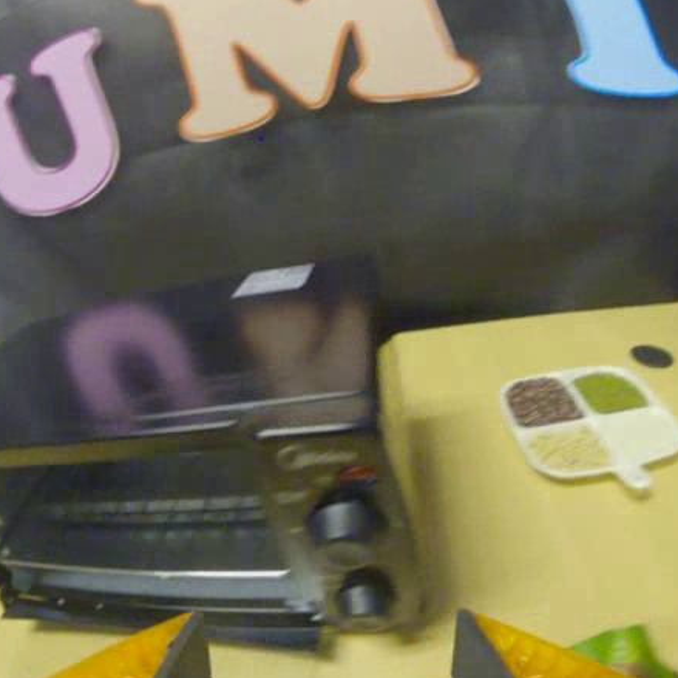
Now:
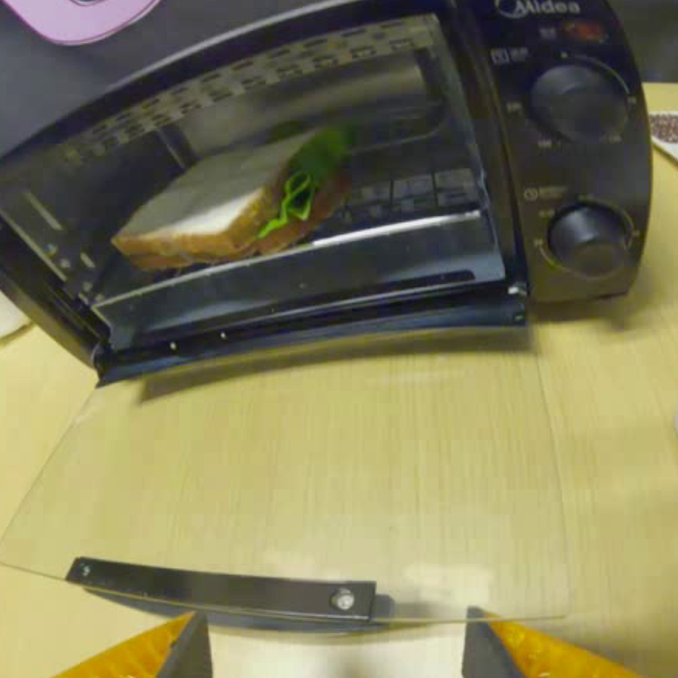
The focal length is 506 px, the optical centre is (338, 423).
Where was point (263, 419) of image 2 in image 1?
hidden
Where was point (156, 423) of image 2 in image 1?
[46, 657]
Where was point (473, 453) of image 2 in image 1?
out of view
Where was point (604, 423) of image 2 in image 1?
out of view
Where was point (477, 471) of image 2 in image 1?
out of view
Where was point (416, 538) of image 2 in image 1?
out of view
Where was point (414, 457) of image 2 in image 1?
out of view
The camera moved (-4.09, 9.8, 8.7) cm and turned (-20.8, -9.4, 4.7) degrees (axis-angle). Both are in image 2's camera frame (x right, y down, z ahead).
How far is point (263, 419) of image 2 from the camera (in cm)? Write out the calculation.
Match in image 1: hidden, so can't triangulate
Estimated depth ≈ 28.8 cm
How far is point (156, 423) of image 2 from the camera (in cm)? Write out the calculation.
Match in image 1: (46, 657)
Lens distortion: too large to triangulate
Estimated depth ≈ 31.8 cm
